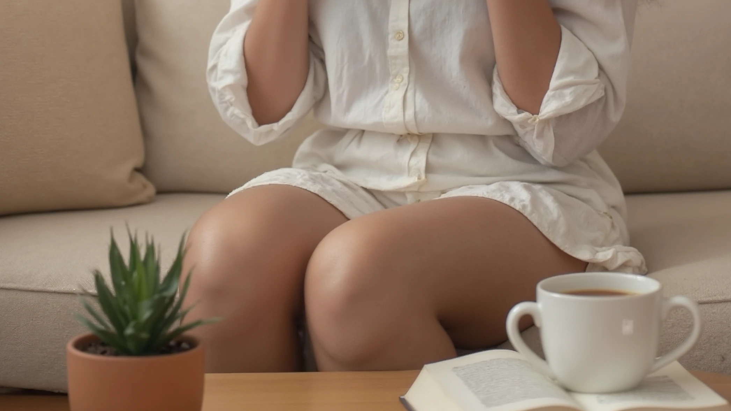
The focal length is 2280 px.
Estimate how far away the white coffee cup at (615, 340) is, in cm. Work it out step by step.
Opposite edges: (506, 327), (699, 334)
True span ≈ 14.1 cm
Span in the image = √((699 - 506)² + (334 - 327)²) = 193 px
Distance = focal length × true span / span in the image = 2280 × 14.1 / 193 = 166.6 cm
